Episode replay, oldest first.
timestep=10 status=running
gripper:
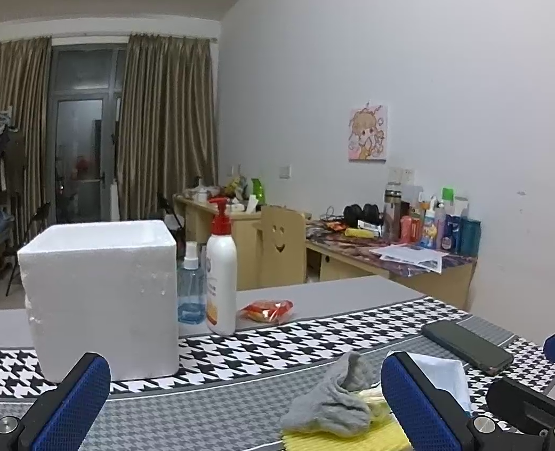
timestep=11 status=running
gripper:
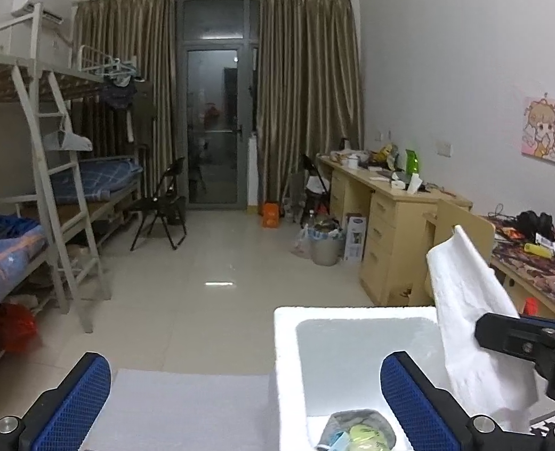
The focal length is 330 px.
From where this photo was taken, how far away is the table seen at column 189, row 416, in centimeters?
About 33.3 cm
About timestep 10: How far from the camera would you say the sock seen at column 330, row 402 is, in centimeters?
About 24.6 cm
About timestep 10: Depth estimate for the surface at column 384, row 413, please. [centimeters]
About 25.5 cm
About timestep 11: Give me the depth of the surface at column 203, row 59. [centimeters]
About 337.1 cm
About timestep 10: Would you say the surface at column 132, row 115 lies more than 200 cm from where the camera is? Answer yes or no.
Yes
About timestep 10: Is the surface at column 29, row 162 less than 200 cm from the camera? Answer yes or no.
No
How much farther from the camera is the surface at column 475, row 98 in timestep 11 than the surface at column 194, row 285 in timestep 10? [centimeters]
116.3 cm
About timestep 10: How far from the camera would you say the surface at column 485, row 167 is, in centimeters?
About 112.6 cm
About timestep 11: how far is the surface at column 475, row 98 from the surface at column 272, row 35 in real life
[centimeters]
About 238.5 cm
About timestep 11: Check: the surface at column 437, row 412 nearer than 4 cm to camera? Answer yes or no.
No
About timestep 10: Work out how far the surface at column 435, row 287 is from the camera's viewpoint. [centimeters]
About 102.6 cm
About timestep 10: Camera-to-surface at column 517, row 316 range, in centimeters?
About 98.3 cm
